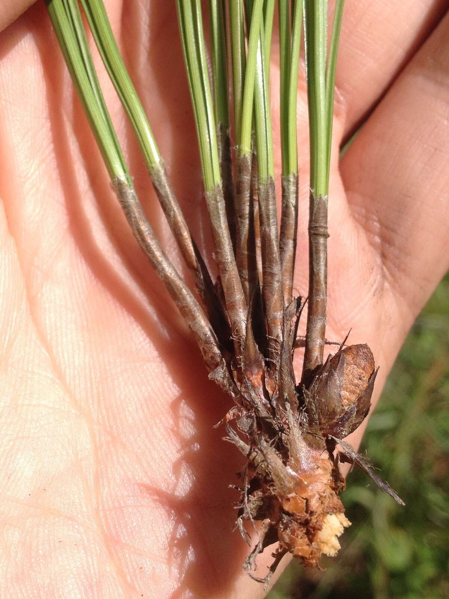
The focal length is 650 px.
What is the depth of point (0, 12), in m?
0.09
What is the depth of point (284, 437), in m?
0.08
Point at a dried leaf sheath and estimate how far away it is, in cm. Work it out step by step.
Pixel: (169, 274)
Opposite edges: (115, 178), (220, 364)
Size in pixels = √((220 - 115)² + (364 - 178)²) = 214 px
Real size ≈ 2.9 cm
Distance from the camera = focal length · real size / size in pixels = 650 · 2.9 / 214 = 8.8 cm
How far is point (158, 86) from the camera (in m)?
0.10
